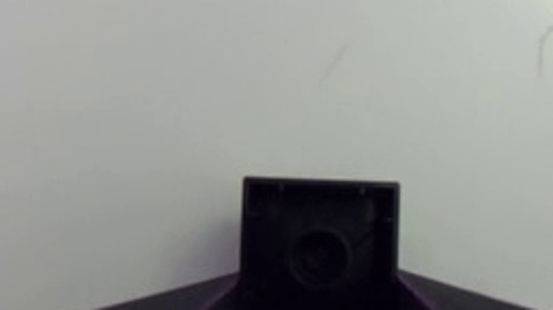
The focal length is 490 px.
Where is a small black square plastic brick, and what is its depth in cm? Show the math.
Position in the image: (319, 224)
Edges: (243, 254), (395, 261)
Apparent size = sqrt((395 - 243)**2 + (261 - 254)**2) = 152 px
Physical size ~ 3.3 cm
Depth = focal length * physical size / apparent size = 490 * 3.3 / 152 = 10.6 cm
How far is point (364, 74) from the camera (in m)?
0.133
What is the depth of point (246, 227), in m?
0.101
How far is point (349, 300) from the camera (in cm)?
10.2
